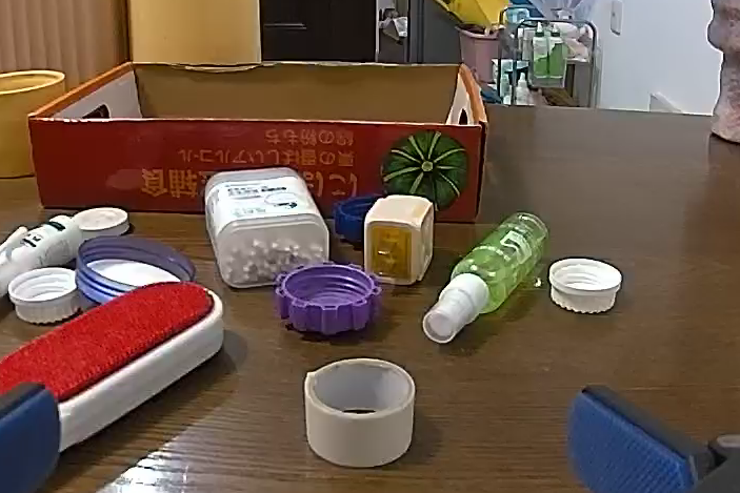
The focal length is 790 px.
Does the white tape roll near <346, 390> measure wider than 60 mm?
A: No
B: Yes
=> A
To place the white tape roll at the cardboard box near <136, 138>, which direction across the image would it travel, left or right?
A: right
B: left
=> B
Up or down: where is the cardboard box near <136, 138> in the image relative to the white tape roll?
A: down
B: up
=> B
Can you tell whether the cardboard box near <136, 138> is farther from the camera or closer to it than the white tape roll?
A: closer
B: farther
=> B
